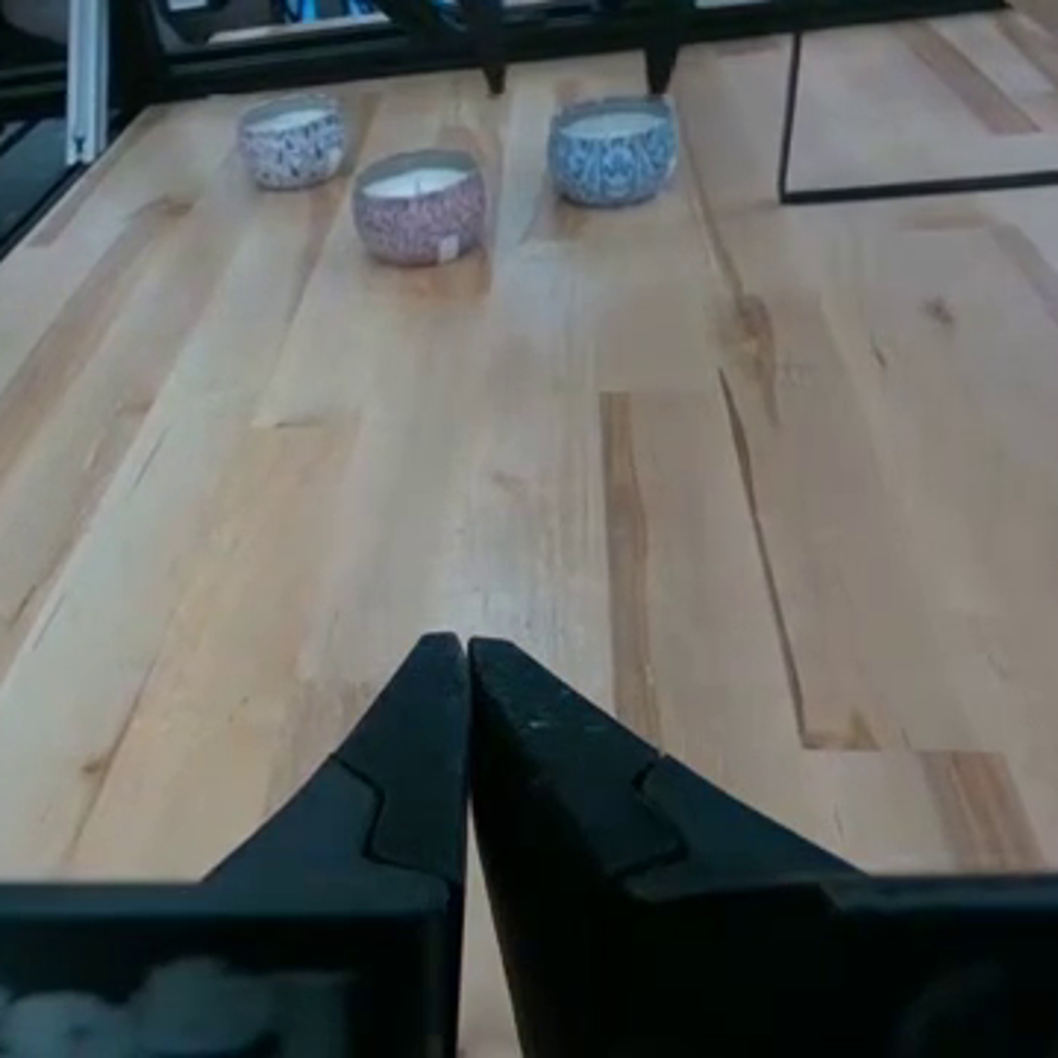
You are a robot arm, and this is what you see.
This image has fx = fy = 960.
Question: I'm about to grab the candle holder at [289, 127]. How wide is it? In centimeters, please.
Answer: 5.8cm

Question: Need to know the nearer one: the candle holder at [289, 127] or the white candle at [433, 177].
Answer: The white candle

